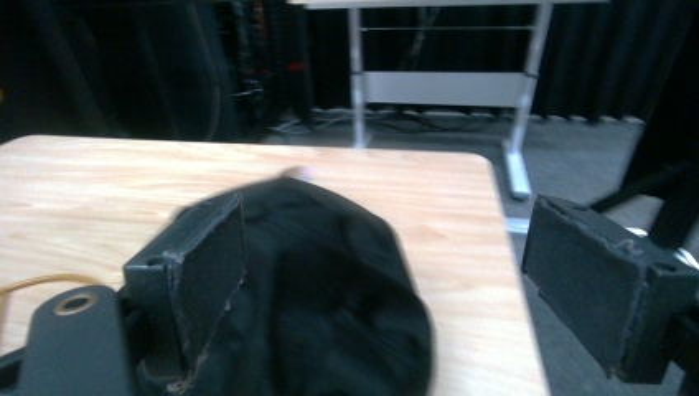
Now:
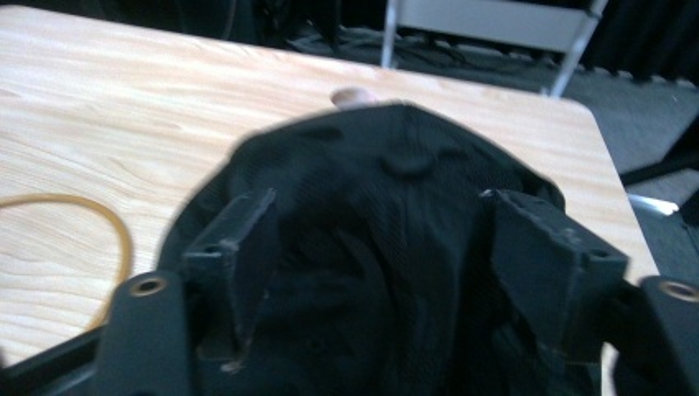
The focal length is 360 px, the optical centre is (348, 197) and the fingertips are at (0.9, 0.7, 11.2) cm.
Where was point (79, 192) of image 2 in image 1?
[75, 271]
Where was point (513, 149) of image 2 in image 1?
[420, 197]
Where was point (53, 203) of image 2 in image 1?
[54, 282]
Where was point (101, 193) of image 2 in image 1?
[92, 270]
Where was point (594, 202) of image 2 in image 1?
[479, 230]
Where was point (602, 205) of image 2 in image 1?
[485, 232]
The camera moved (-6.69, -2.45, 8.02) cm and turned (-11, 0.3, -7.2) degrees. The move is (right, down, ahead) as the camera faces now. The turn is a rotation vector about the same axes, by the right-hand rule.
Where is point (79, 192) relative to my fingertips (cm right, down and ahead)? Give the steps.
Same point in image 1: (75, 271)
Lens distortion: small
Corrected for the turn = (75, 271) rotated by (11, -0.3, 7.2) degrees = (72, 167)
Disparity in y = 167 − 192 = -25 px
Pixels from centre = 167 − 197 = -30 px
Depth = (focal length × move down − pixels from centre × move ahead) ÷ disparity = (360 × (-2.45) − (-30) × 8.02) ÷ (-25) = (-882 − (-240.6)) ÷ (-25) = -641.4 ÷ (-25) = 25.7 cm
Right of the camera ≈ -19.5 cm
Down from the camera ≈ -0.4 cm
From the fingertips = (right, down, depth) − fingertips = (-19.5, -0.4, 25.7) − (0.9, 0.7, 11.2) = (-20.4, -1.1, 14.5) cm
Would closing now pinch that exact spot? no
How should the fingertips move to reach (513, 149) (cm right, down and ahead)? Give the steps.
Same point in image 1: (420, 197)
Lens distortion: small
Corrected for the turn = (420, 197) rotated by (11, -0.3, 7.2) degrees = (423, 136)
Disparity in x = 423 − 513 = -90 px
Pixels from centre = 423 − 348 = 75 px
Depth = (focal length × move right − pixels from centre × move ahead) ÷ disparity = (360 × (-6.69) − 75 × 8.02) ÷ (-90) = (-2408.4 − 601.5) ÷ (-90) = -3009.9 ÷ (-90) = 33.4 cm
Right of the camera = (x − centre x) × depth ÷ focal length = (513 − 348) × 33.4 ÷ 360 = 15.3 cm
Down from the camera = (y − centre y) × depth ÷ focal length = (149 − 197) × 33.4 ÷ 360 = -4.5 cm
From the fingertips = (right, down, depth) − fingertips = (15.3, -4.5, 33.4) − (0.9, 0.7, 11.2) = (14.4, -5.2, 22.2) cm
Would closing now pinch that exact spot? no
